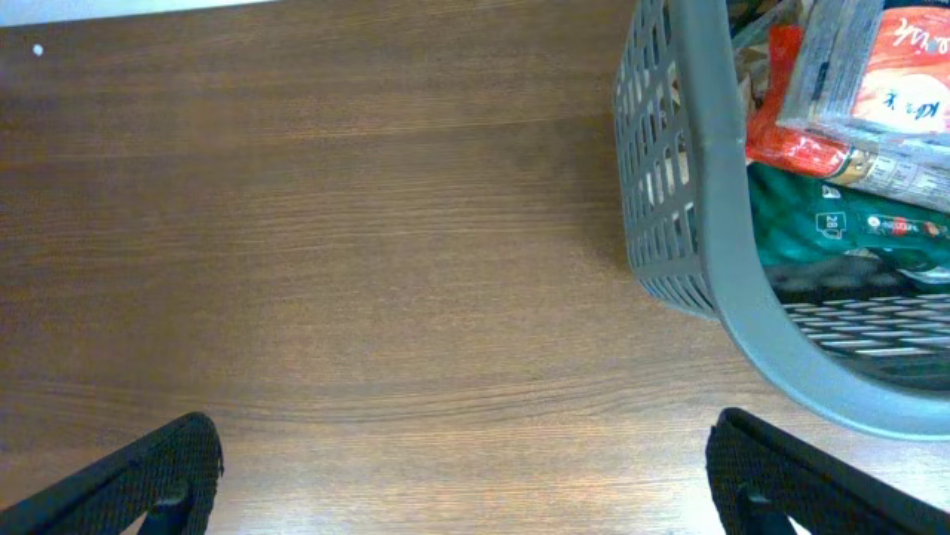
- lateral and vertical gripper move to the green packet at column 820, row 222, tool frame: 24.0 cm right; 4.6 cm down
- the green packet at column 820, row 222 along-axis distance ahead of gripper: 24.4 cm
